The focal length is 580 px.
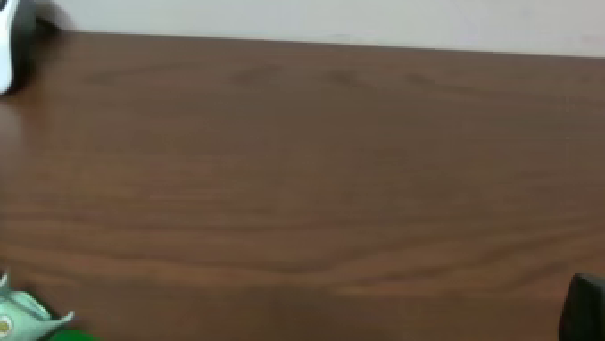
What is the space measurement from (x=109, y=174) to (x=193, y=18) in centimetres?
24.1

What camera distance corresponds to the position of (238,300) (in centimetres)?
31.7

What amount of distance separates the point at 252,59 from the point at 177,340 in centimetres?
32.9

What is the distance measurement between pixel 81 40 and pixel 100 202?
26.1cm

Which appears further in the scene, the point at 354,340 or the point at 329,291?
the point at 329,291

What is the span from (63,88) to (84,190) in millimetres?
147

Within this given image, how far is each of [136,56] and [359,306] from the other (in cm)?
34.5

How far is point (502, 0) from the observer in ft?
1.927

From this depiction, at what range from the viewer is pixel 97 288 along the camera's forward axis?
12.33 inches

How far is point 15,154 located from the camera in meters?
0.399

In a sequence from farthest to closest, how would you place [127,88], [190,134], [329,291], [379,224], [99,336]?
[127,88], [190,134], [379,224], [329,291], [99,336]

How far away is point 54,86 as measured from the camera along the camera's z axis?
0.482 meters

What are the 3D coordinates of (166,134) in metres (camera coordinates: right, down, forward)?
(-0.105, -0.028, 0.439)

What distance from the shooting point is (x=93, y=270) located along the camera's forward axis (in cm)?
32.2

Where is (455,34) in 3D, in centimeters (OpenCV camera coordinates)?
(15.9, -14.2, 60.6)

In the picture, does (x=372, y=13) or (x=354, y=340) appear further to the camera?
(x=372, y=13)

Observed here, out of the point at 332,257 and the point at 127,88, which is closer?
the point at 332,257

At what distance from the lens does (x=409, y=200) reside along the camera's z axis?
40.2cm

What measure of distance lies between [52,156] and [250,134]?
0.147 metres

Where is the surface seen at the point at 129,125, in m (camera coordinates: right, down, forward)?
(-0.136, -0.035, 0.443)

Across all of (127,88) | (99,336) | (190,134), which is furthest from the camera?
(127,88)

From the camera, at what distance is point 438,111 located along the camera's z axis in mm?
507

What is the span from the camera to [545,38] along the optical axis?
61.6 centimetres
